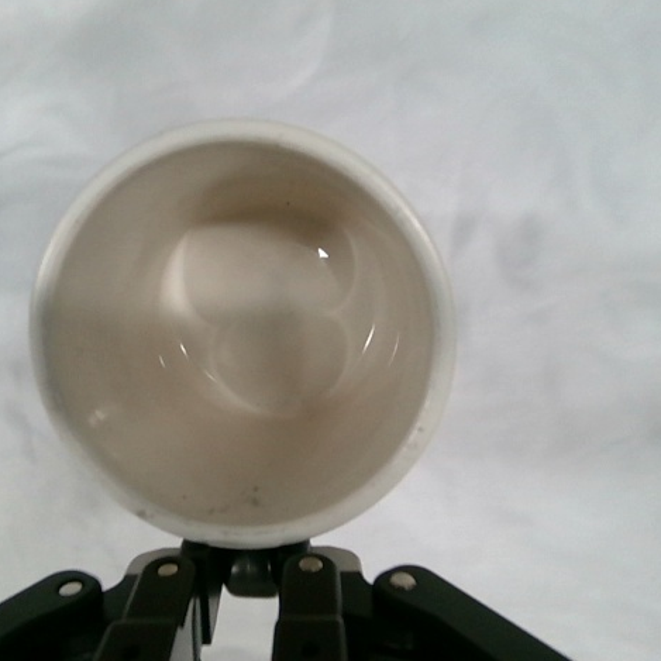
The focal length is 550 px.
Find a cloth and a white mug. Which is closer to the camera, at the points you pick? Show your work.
Cloth: at (553, 124), depth ≈ 27.2 cm
White mug: at (243, 314), depth ≈ 20.2 cm
Compare the depths: 20.2 < 27.2
Closer: white mug
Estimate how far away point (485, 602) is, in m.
0.299
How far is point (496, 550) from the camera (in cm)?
29.6
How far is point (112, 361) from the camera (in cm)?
15.5
